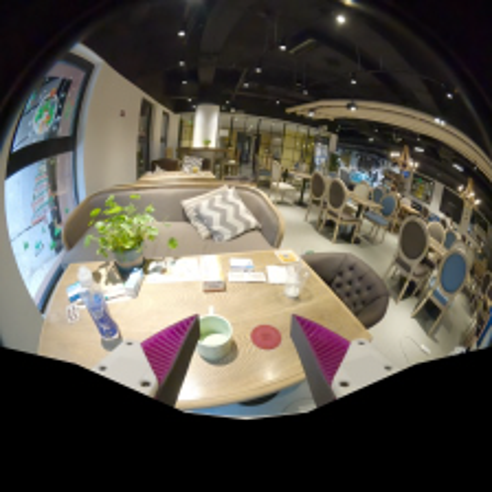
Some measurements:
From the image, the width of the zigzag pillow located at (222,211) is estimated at 352mm.
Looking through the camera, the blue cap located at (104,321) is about 366mm away.
